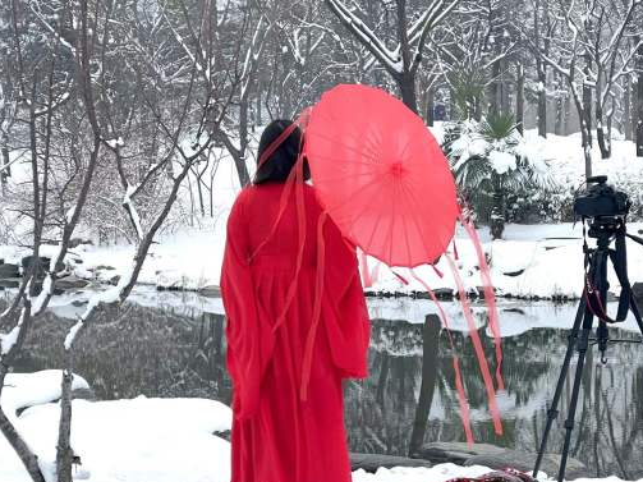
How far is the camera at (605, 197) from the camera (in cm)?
341.4
